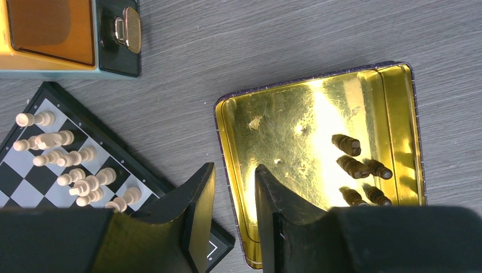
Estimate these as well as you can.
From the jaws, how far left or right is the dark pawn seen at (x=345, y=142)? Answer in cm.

I'd say 10.7 centimetres right.

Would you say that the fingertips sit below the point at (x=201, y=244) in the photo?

No.

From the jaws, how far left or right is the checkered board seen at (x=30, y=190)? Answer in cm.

I'd say 24.2 centimetres left.

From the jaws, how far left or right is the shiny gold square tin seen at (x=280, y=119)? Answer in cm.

I'd say 4.9 centimetres right.

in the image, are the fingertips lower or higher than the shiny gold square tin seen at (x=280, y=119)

The fingertips are lower in the image.

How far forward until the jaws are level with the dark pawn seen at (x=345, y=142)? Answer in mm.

Roughly 66 millimetres.

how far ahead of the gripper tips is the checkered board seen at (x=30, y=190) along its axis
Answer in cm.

5.7 centimetres along the approach axis.

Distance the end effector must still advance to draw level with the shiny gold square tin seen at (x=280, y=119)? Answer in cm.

About 10.4 centimetres along the axis.

